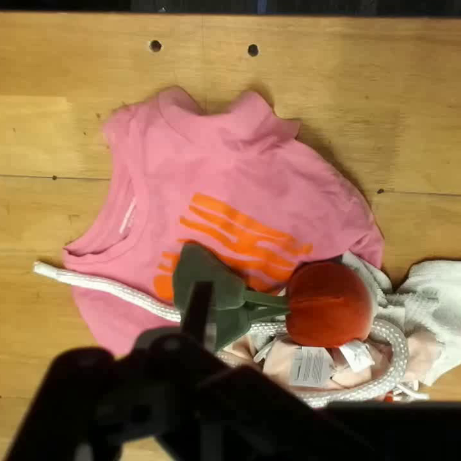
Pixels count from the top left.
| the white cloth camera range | 0.443m |
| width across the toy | 0.071m |
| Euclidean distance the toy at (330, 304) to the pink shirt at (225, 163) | 0.146m |
